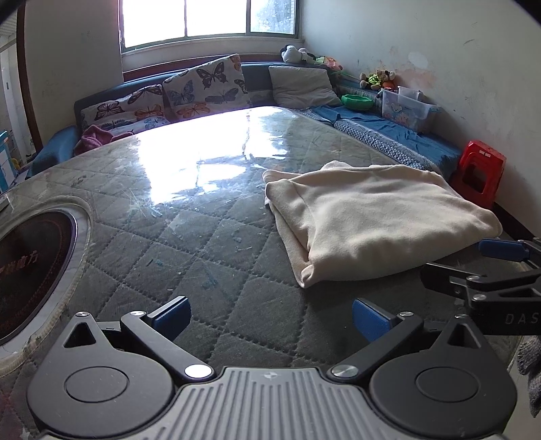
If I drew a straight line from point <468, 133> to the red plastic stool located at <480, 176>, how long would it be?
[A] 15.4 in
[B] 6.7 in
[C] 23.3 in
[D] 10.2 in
A
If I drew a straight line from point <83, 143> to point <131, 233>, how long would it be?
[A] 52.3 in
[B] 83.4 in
A
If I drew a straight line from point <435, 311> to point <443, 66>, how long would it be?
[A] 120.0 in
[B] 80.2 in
B
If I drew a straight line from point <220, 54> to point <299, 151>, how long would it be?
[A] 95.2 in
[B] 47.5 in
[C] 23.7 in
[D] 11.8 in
A
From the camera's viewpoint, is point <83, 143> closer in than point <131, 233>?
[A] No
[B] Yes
A
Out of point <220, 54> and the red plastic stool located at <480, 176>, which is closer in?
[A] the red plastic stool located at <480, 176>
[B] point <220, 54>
A
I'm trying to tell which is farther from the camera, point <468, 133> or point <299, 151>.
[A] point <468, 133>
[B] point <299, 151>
A
